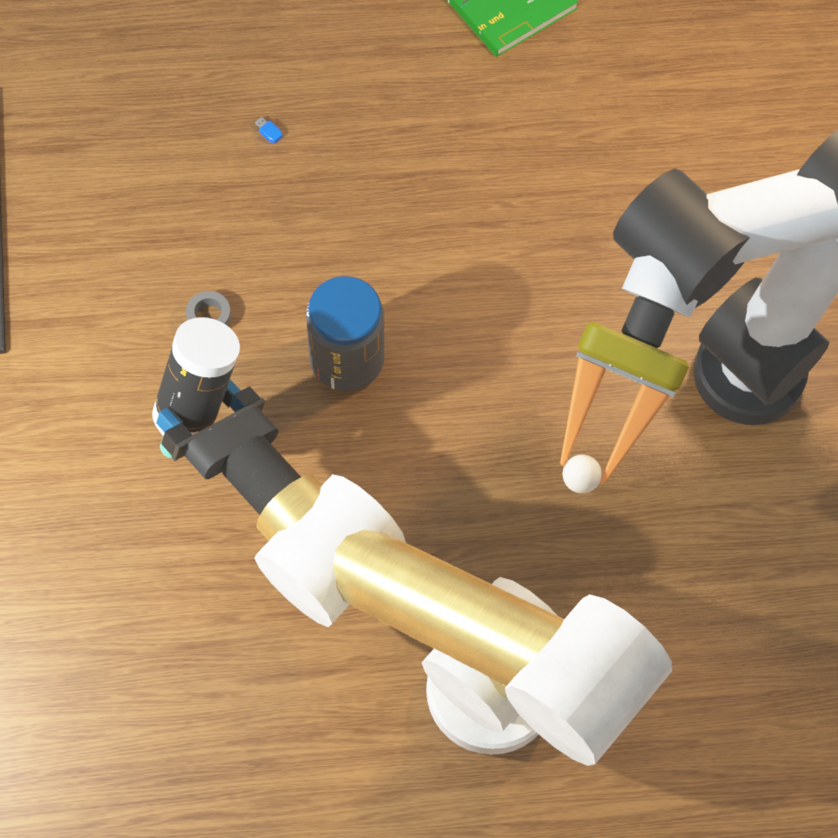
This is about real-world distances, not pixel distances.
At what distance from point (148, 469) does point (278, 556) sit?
0.305 metres

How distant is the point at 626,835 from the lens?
6.050 ft

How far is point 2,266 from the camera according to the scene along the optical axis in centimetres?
208.6

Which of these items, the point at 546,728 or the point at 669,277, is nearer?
the point at 546,728

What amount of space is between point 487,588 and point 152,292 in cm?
63.9

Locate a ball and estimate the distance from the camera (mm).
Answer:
(581, 473), 1796 mm

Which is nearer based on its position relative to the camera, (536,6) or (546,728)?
(546,728)

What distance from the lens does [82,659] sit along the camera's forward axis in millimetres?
1908

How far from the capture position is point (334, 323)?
1.928 m

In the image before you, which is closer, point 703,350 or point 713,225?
point 713,225

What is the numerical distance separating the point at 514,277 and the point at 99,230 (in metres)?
0.500

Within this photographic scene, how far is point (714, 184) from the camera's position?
7.092 feet

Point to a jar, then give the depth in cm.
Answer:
[345, 333], 192.3 cm

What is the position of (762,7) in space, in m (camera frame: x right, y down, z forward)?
(0.442, -0.529, 2.269)

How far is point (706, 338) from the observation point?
6.465 ft

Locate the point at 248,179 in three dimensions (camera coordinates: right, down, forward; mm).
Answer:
(-208, -291, 2152)

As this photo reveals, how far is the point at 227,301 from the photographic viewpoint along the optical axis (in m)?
2.063

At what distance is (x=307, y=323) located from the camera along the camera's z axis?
194.8cm

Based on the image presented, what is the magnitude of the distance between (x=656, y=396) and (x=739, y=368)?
196 mm
